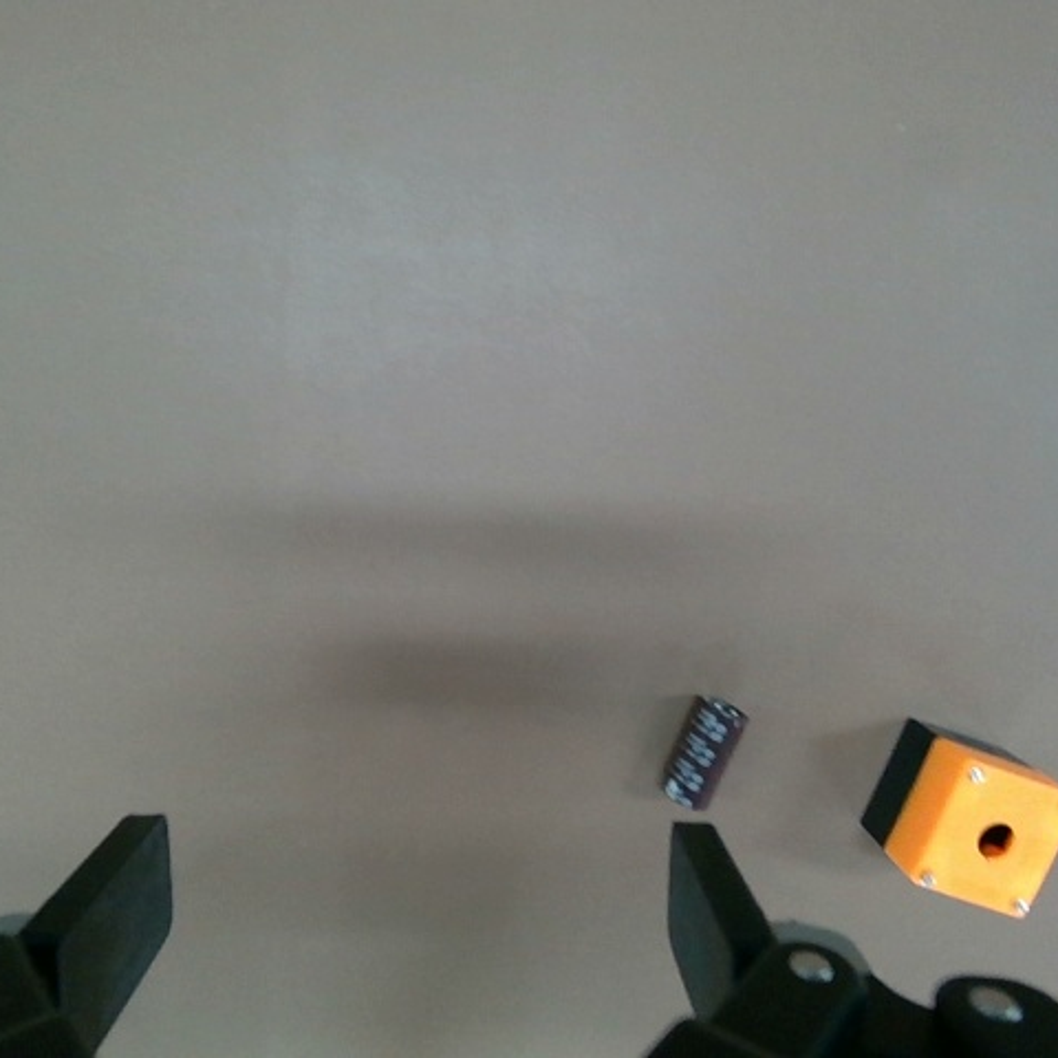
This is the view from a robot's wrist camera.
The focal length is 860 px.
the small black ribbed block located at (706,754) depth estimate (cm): 49.0
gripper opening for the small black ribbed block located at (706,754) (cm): 3.3
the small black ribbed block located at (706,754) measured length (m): 0.065
